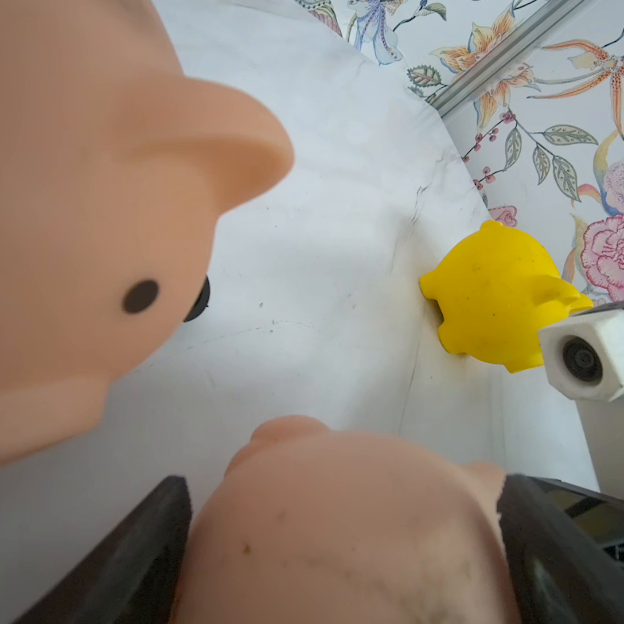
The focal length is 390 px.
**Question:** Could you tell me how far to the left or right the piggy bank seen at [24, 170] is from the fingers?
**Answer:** Left 4.4 centimeters

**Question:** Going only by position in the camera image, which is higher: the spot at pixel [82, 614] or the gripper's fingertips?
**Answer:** The gripper's fingertips

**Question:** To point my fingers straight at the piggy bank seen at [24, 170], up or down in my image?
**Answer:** Up

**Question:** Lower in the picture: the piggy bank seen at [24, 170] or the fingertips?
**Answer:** The fingertips

